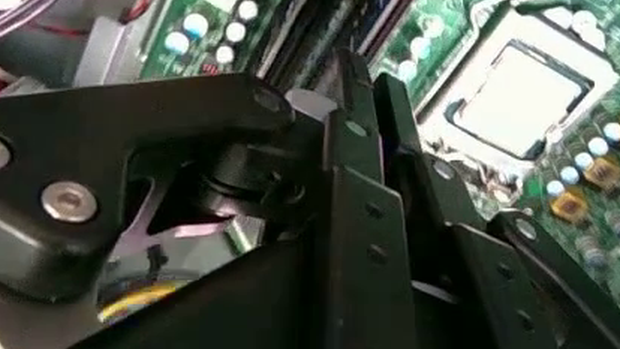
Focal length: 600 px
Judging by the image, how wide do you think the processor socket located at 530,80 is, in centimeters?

5.6

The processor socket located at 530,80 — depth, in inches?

7.8

